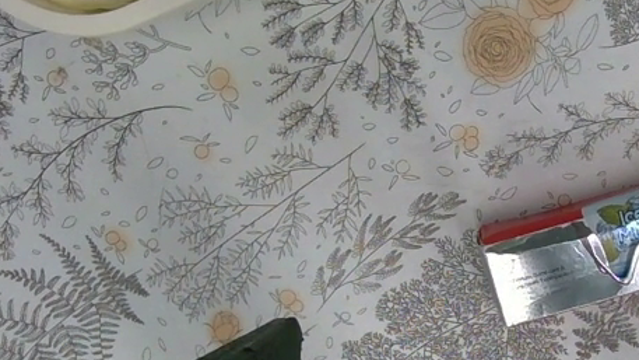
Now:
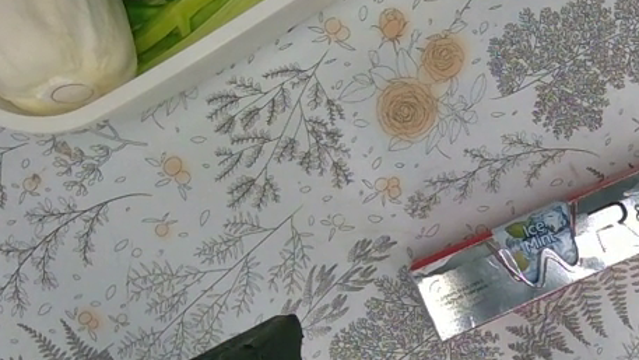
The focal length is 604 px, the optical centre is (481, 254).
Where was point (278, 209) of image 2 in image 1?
[336, 145]
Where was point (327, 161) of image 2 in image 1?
[398, 97]
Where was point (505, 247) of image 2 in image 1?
[595, 232]
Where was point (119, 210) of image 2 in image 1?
[155, 123]
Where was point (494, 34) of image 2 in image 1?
out of view
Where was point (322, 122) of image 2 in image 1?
[397, 49]
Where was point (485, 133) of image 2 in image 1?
[587, 88]
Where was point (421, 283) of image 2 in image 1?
[492, 257]
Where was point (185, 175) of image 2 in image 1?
[232, 92]
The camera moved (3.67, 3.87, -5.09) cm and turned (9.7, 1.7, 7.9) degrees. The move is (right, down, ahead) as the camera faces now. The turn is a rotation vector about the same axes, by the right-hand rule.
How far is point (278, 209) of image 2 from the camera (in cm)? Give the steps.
Match in image 1: (336, 145)
Lens distortion: small
Corrected for the turn = (336, 145) rotated by (-9.7, -1.7, -7.9) degrees = (312, 270)
Disparity in y = 270 - 209 = 61 px
Pixels from centre = 270 - 254 = 16 px
Depth = (focal length * move down - pixels from centre * move ahead) / disparity = (604 * 3.87 - 16 * (-5.09)) / 61 = (2337.48 - (-81.44)) / 61 = 2418.92 / 61 = 39.7 cm
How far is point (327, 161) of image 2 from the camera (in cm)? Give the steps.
Match in image 1: (398, 97)
Lens distortion: small
Corrected for the turn = (398, 97) rotated by (-9.7, -1.7, -7.9) degrees = (369, 215)
Disparity in y = 215 - 161 = 54 px
Pixels from centre = 215 - 254 = -39 px
Depth = (focal length * move down - pixels from centre * move ahead) / disparity = (604 * 3.87 - (-39) * (-5.09)) / 54 = (2337.48 - 198.51) / 54 = 2138.97 / 54 = 39.6 cm
